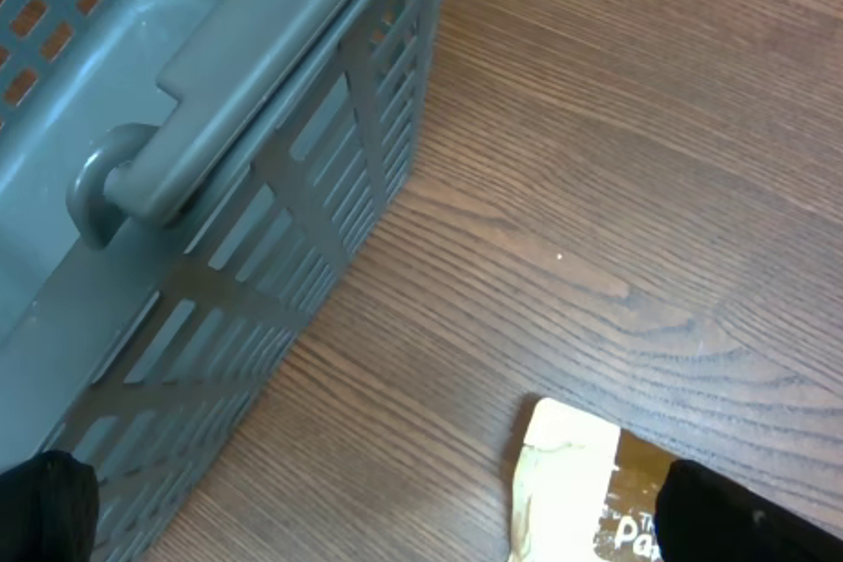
How far the fingers are from the grey plastic basket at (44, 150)? Roughly is fine. Something like 38 centimetres.
